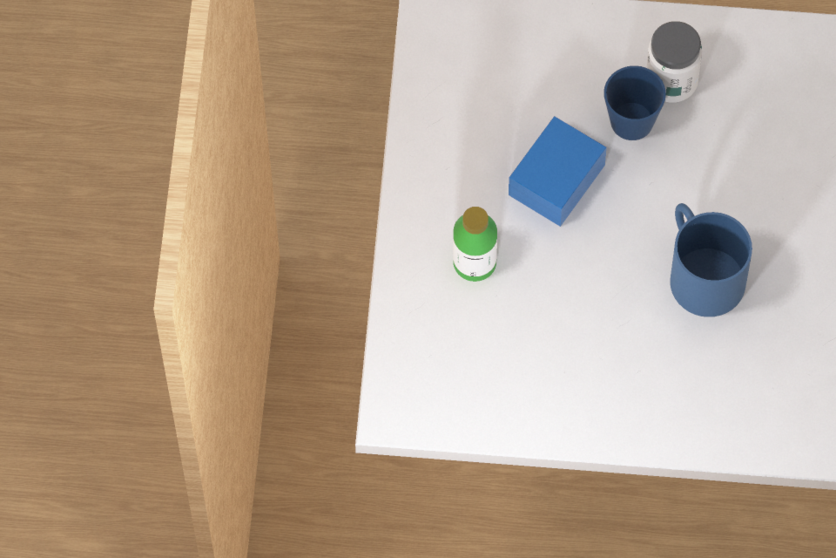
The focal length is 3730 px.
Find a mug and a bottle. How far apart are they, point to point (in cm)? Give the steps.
Mug: pixel (709, 261), depth ≈ 447.9 cm
Bottle: pixel (475, 245), depth ≈ 439.0 cm
Gap in the image plane ≈ 28.3 cm
Depth gap = 447.9 - 439.0 = 8.9 cm
Straight-line distance = sqrt(gap in the image plane^2 + depth gap^2) = sqrt(28.3^2 + 8.9^2) = 29.7 cm
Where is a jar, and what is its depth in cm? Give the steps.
Pixel: (676, 58)
Opposite edges: (647, 59), (700, 64)
Size in the image = sqrt((700 - 647)^2 + (64 - 59)^2) = 53 px
Physical size ≈ 6.4 cm
Depth = focal length * physical size / size in the image = 3730 * 6.4 / 53 = 450.4 cm
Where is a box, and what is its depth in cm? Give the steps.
Pixel: (556, 171)
Opposite edges: (530, 208), (583, 134)
Size in the image = sqrt((583 - 530)^2 + (208 - 134)^2) = 91 px
Physical size ≈ 11.0 cm
Depth = focal length * physical size / size in the image = 3730 * 11.0 / 91 = 450.9 cm
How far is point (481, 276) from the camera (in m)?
4.47
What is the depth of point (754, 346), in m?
4.44
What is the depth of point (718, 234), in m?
4.44
